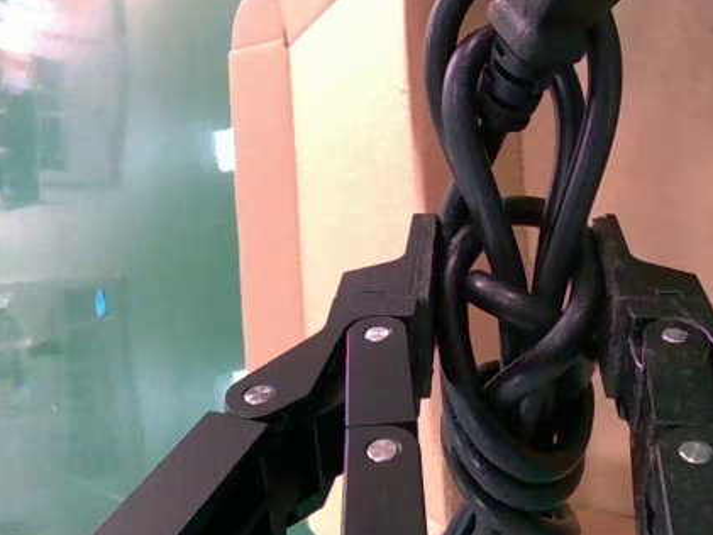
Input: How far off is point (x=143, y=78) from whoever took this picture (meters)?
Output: Estimated at 0.546m.
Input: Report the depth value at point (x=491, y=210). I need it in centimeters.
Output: About 14.6cm from the camera.
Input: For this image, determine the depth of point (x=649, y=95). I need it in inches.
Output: Point (x=649, y=95) sits about 9.8in away.
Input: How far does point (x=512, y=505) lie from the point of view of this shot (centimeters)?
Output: Looks like 14.7cm.
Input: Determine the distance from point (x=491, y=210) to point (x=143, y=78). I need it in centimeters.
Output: ~45.4cm
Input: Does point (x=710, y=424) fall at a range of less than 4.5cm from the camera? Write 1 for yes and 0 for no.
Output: 0
